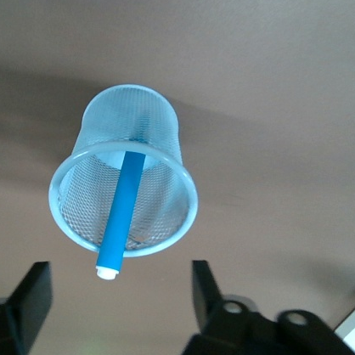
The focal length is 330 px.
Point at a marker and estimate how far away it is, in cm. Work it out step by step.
Position in the image: (121, 214)
Edge pixels: (110, 213), (131, 218)
Size in pixels = sqrt((131 - 110)^2 + (218 - 213)^2) = 22 px
Physical size: about 1.4 cm
Distance from the camera = focal length * physical size / size in pixels = 330 * 1.4 / 22 = 21.0 cm
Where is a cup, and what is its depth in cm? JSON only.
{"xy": [144, 131], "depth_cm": 20.2}
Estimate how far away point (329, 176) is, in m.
0.296
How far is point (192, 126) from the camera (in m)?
0.275
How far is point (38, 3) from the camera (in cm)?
22.8
